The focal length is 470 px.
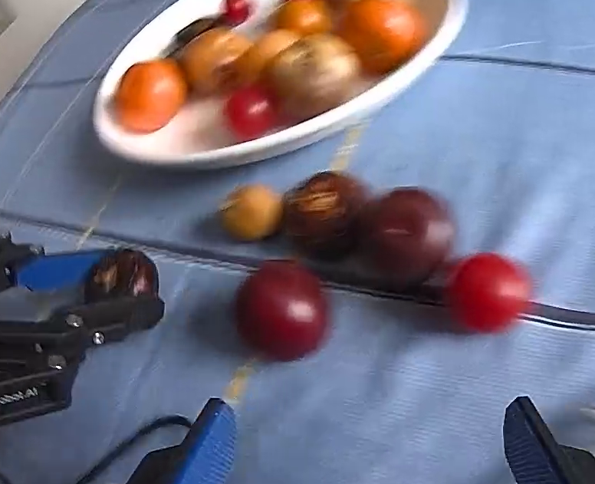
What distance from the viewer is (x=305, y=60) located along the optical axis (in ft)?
0.772

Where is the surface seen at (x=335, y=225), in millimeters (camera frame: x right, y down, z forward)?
(16, -7, 201)

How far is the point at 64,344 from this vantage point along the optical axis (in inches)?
6.41

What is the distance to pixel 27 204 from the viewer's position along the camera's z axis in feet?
1.141

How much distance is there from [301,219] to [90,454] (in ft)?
0.508

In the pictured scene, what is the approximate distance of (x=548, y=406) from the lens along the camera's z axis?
0.146m

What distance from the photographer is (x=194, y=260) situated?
0.245 meters

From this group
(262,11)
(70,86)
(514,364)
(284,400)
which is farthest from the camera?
(70,86)

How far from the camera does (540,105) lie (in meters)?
0.226

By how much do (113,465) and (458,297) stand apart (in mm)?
172

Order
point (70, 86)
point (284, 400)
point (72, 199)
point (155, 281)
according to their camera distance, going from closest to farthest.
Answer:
1. point (284, 400)
2. point (155, 281)
3. point (72, 199)
4. point (70, 86)

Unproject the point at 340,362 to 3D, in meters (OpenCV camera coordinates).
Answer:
(0.017, 0.048, 0.186)

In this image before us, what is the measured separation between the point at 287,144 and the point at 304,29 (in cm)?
10.2

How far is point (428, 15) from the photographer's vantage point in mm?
265

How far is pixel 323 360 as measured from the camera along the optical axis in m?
0.189

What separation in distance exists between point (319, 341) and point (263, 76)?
157 millimetres

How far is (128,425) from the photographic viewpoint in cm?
20.4

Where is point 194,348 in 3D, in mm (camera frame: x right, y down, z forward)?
(-49, 49, 214)

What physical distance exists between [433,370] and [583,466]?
0.324ft

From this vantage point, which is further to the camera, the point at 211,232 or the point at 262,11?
the point at 262,11

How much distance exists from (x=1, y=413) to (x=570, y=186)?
0.253 meters

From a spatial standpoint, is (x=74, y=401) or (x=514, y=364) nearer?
(x=514, y=364)

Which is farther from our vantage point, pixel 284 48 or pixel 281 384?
pixel 284 48
